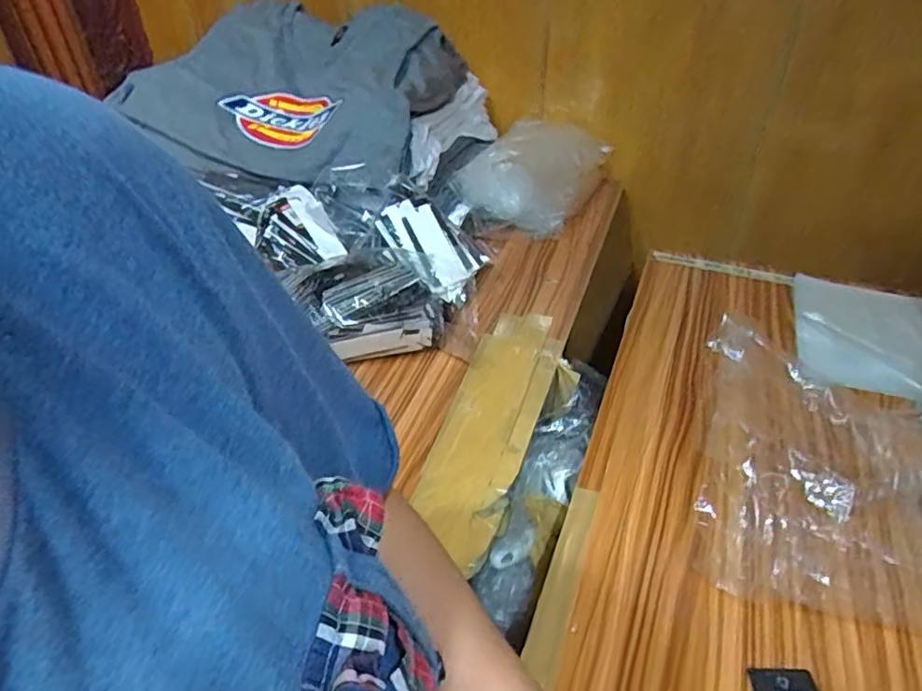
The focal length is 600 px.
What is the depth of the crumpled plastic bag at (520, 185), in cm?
105.2
